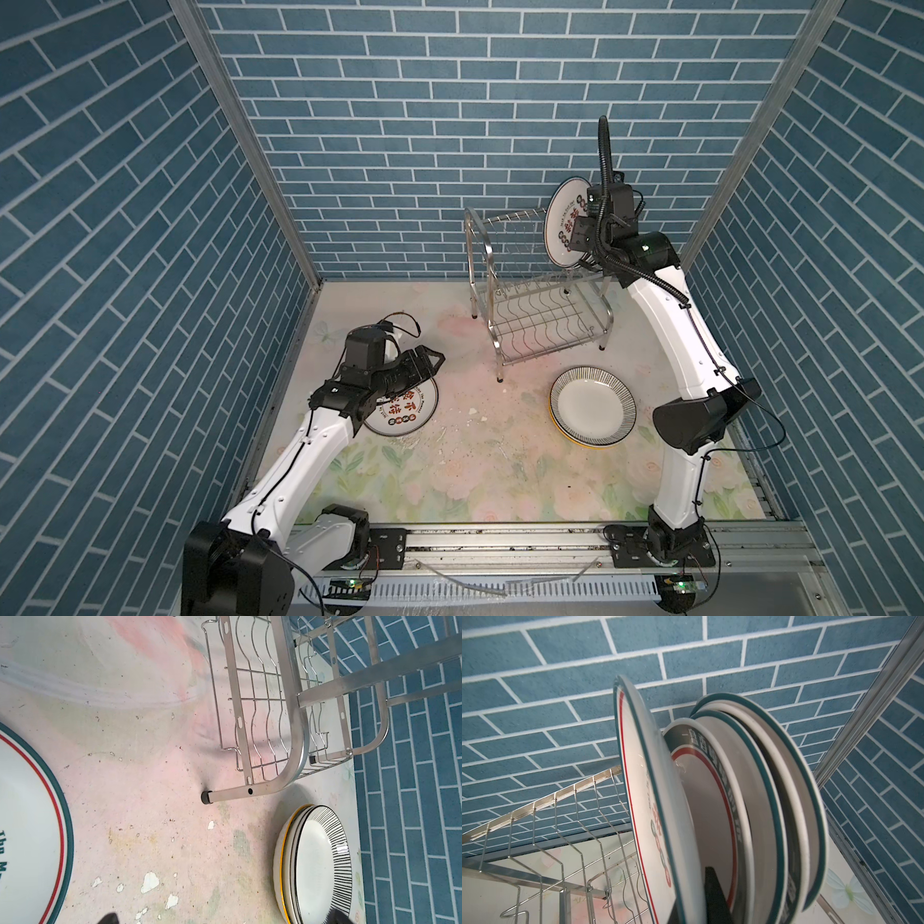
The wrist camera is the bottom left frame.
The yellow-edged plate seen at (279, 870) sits 37.8 cm from the camera.
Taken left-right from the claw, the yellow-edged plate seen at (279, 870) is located 7.9 cm to the right.
